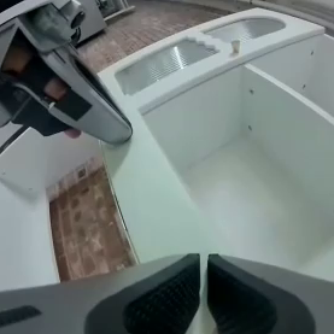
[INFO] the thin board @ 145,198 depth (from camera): 0.146 m.
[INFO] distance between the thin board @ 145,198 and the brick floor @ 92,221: 0.603 m.
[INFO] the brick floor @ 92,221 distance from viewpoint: 0.660 m.
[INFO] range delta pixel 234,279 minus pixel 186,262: -0.024 m.
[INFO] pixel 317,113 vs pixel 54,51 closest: Pixel 54,51.
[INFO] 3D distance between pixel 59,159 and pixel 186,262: 0.709 m.
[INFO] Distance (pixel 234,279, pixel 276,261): 0.370 m.
